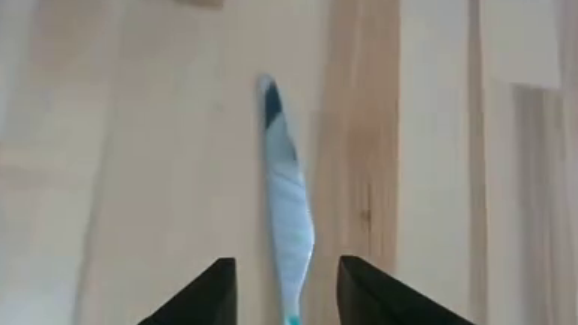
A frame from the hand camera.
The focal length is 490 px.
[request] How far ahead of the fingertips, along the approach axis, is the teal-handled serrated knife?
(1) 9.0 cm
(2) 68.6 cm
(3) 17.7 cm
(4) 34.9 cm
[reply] 1
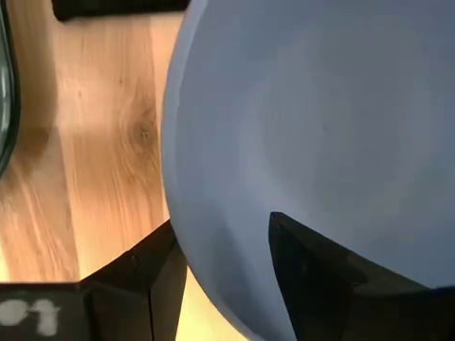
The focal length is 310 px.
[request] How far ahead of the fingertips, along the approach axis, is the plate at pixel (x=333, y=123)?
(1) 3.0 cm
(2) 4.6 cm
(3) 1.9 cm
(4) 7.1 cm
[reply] 2
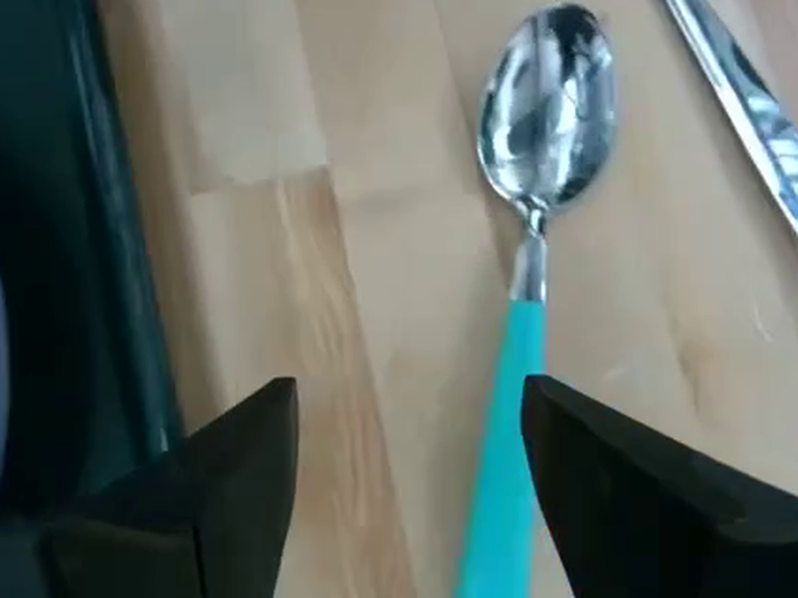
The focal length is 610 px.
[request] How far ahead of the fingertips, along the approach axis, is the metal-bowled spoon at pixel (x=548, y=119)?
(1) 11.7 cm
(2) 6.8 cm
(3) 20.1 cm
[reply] 2
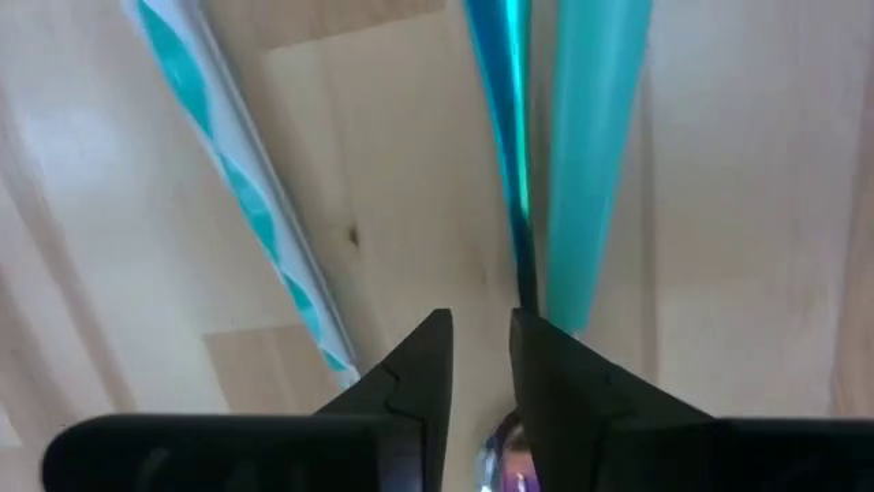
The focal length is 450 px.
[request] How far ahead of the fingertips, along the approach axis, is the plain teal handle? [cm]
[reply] 0.7 cm
